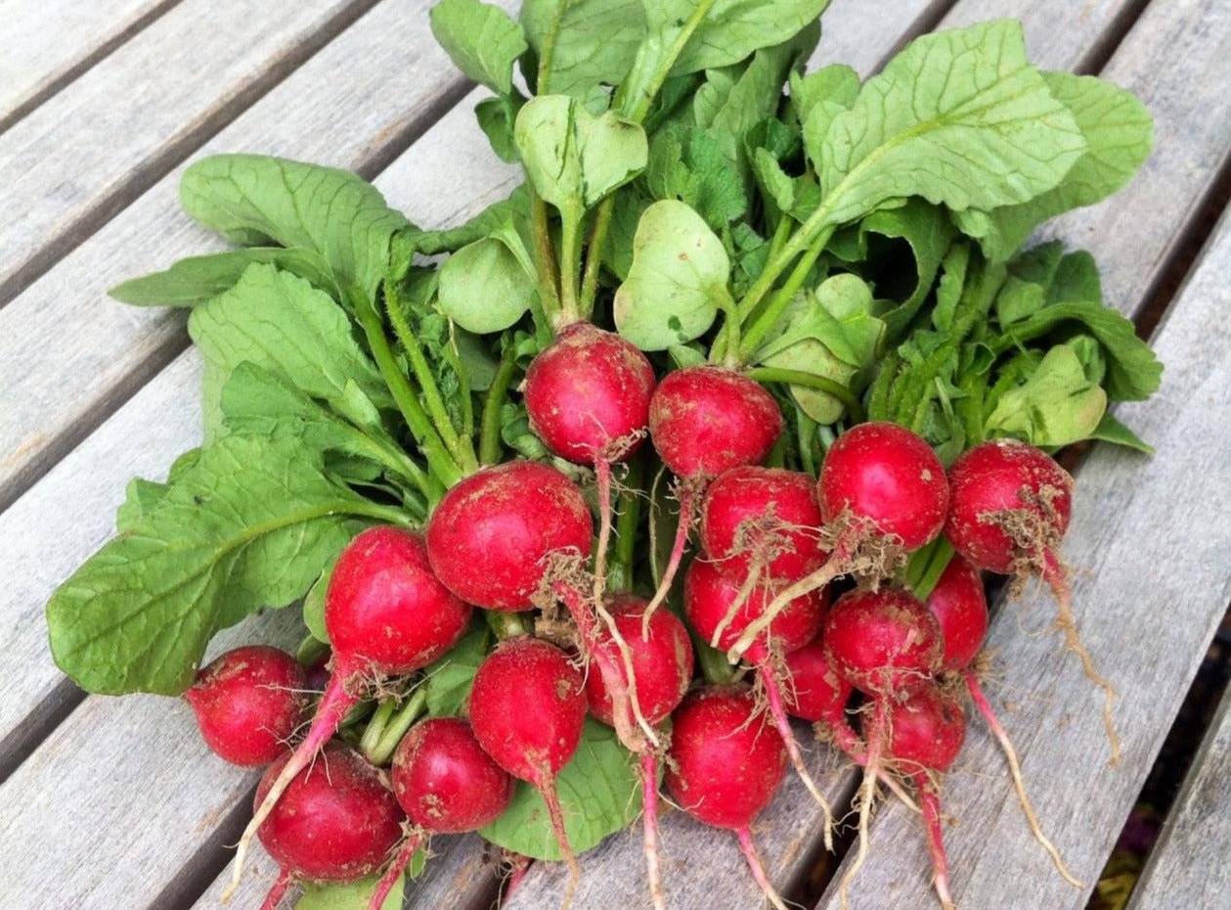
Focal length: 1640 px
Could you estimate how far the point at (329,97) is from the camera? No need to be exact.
~0.44 m.
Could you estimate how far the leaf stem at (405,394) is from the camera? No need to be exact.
~0.35 m.
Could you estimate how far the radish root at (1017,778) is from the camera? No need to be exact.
~0.34 m.
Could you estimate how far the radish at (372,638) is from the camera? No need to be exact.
~0.33 m.
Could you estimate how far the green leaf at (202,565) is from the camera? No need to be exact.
~0.33 m.
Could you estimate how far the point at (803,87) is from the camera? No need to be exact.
~0.38 m.
